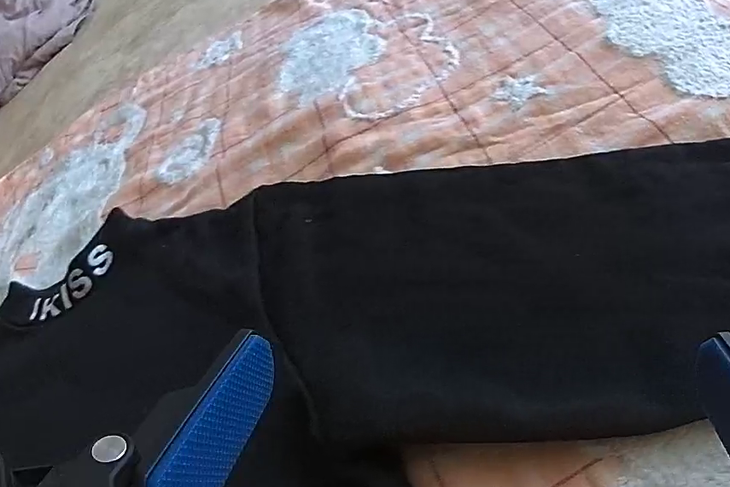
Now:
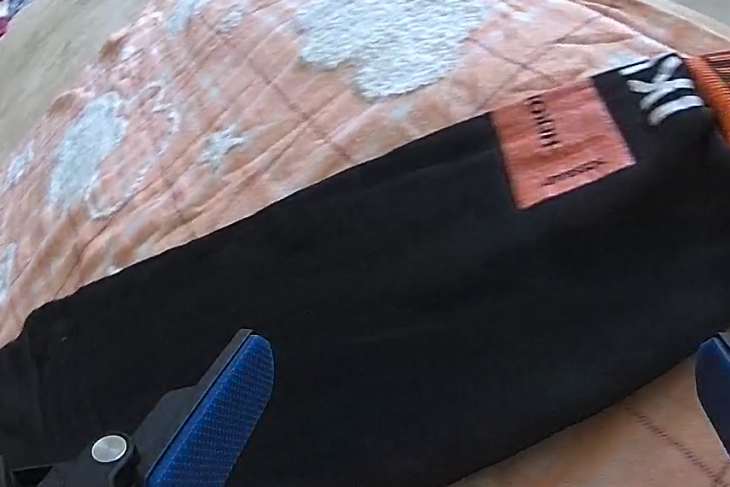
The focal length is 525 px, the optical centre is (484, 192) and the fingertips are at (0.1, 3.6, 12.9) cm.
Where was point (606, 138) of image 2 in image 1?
out of view
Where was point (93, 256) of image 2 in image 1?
[352, 152]
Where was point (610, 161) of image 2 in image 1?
out of view
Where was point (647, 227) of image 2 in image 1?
out of view
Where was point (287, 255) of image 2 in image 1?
[609, 199]
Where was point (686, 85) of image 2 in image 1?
out of view
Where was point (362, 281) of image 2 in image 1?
[691, 234]
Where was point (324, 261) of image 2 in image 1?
[652, 212]
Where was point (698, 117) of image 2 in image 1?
out of view
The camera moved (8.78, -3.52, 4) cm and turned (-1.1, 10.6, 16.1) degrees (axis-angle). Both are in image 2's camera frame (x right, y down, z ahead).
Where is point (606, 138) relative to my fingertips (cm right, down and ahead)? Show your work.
In image 1: out of view, so can't triangulate
Depth ~ 17.6 cm
Right of the camera = (x - centre x) * depth / focal length = (606 - 484) * 17.6 / 525 = 4.1 cm
Down from the camera = (y - centre y) * depth / focal length = (138 - 192) * 17.6 / 525 = -1.8 cm
Offset = (right, down, depth) - fingertips = (4.1, -1.8, 17.6) - (0.1, 3.6, 12.9) = (4.0, -5.4, 4.7) cm
Between the fingers? no
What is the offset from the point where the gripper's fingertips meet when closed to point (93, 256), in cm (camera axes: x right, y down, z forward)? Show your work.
In image 1: (352, 152)
Lens distortion: too large to triangulate
Depth ~ 23.4 cm
Right of the camera ~ -22.1 cm
Down from the camera ~ 3.6 cm
Offset = (right, down, depth) - fingertips = (-22.1, 3.6, 23.4) - (0.1, 3.6, 12.9) = (-22.2, 0.0, 10.5) cm
Between the fingers? no
